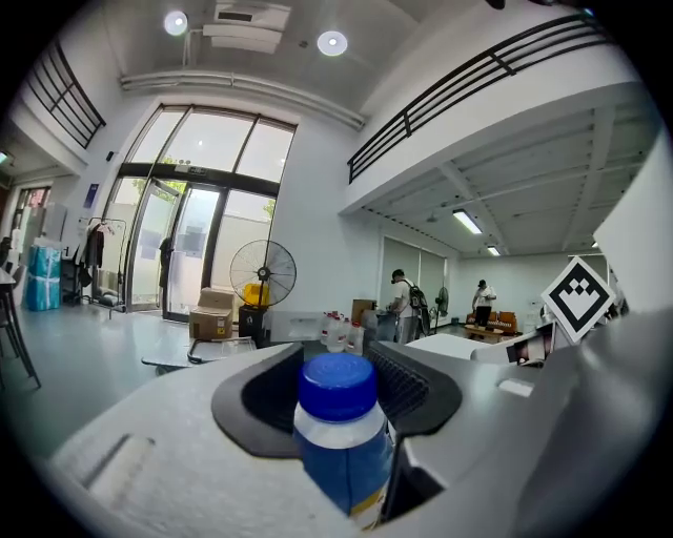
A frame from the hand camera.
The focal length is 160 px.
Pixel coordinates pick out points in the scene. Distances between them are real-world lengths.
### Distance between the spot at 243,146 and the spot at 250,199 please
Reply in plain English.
They're about 1.23 m apart.

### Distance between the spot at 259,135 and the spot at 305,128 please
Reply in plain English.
They're about 1.05 m apart.

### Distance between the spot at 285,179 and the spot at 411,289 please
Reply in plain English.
They're about 3.03 m apart.

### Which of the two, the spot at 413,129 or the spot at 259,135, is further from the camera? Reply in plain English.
The spot at 259,135 sits farther back.

